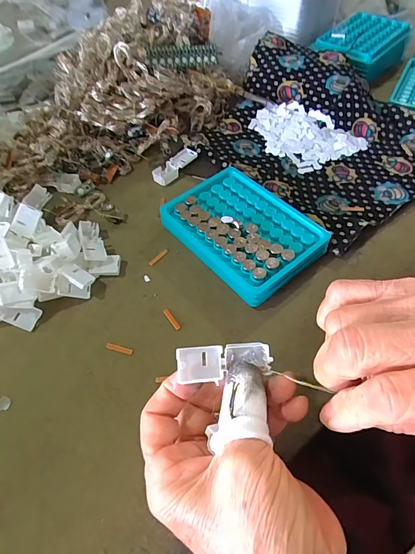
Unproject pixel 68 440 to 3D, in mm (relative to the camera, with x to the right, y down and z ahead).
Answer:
(-95, 111, 248)

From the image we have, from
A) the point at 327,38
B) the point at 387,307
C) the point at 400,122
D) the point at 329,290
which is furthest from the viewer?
the point at 327,38

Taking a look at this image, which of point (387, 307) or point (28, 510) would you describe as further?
point (28, 510)

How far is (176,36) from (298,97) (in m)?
0.178

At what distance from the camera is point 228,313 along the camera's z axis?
30.4 centimetres

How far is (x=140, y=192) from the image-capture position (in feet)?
1.308

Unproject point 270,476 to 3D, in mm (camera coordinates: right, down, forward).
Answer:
(27, 86, 156)

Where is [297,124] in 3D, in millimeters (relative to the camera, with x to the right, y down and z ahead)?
(108, -184, 439)

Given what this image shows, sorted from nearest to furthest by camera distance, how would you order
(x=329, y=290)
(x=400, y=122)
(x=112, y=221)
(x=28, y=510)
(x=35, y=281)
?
(x=329, y=290) < (x=28, y=510) < (x=35, y=281) < (x=112, y=221) < (x=400, y=122)

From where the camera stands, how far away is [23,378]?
27.6 centimetres

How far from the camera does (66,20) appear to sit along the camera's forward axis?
68.2 centimetres

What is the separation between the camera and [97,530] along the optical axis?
218 millimetres

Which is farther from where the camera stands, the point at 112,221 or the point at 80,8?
the point at 80,8

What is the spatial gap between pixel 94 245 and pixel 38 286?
63 mm

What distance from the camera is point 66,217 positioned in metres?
0.367

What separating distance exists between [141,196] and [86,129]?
10.8 cm

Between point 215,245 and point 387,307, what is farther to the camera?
point 215,245

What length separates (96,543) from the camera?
214mm

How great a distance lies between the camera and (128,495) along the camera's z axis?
0.749ft

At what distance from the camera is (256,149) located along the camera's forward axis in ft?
1.392

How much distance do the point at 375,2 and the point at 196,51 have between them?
1451mm

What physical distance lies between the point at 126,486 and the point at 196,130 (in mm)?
383
